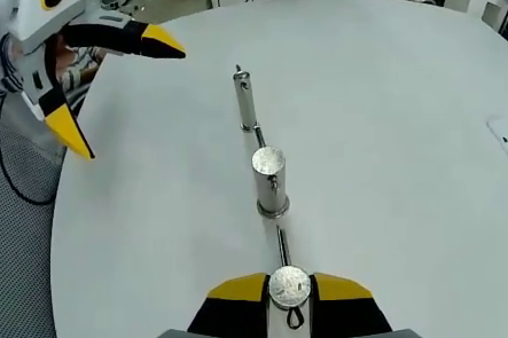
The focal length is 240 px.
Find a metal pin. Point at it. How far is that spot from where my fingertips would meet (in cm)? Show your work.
Where the fingertips would meet: pixel (283, 279), depth ≈ 12.5 cm
Metal pin: pixel (267, 159), depth ≈ 13.9 cm
Forward = object depth - fingertip depth = 13.9 - 12.5 = 1.4 cm
Right of the fingertips ≈ -0.9 cm
Down from the fingertips ≈ -6.6 cm
Straight-line distance = sqrt(forward^2 + right^2 + down^2) = sqrt(1.4^2 + (-0.9)^2 + (-6.6)^2) = 6.8 cm
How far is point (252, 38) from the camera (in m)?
0.338
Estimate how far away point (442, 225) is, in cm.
17.5
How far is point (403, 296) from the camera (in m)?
0.148
